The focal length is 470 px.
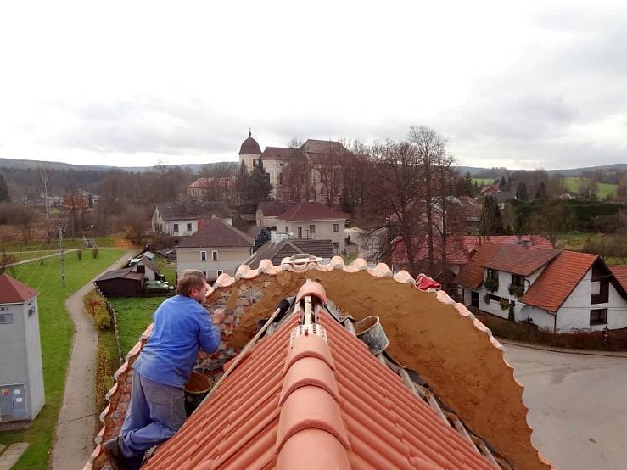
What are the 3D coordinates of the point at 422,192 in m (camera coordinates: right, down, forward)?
(6.65, -2.62, 29.03)

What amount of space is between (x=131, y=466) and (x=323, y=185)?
67.2 m

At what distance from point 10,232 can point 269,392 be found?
2552 inches

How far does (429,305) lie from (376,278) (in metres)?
0.74

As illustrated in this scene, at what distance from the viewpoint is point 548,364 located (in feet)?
70.4

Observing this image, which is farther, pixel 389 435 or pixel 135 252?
pixel 135 252

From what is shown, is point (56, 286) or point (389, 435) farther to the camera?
point (56, 286)

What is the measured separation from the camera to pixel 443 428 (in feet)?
11.5

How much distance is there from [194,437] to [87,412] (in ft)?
52.8

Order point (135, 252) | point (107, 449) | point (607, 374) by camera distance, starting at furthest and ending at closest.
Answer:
point (135, 252) → point (607, 374) → point (107, 449)

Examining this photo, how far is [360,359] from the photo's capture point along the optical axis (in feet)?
11.7

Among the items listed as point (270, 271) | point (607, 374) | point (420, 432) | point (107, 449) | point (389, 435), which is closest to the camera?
point (389, 435)

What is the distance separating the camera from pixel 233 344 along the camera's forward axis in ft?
18.1

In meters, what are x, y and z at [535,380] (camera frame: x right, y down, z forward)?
(9.30, 6.09, 19.69)

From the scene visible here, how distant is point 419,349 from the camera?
5.75 m

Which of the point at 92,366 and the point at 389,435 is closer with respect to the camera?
the point at 389,435

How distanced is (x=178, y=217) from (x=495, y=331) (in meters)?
43.5

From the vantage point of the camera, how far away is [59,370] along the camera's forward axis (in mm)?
20909

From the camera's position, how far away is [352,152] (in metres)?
70.2

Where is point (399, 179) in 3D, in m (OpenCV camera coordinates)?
(5.31, -3.44, 29.41)

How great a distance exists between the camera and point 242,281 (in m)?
5.50

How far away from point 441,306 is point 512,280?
24.1 m

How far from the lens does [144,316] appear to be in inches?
1193
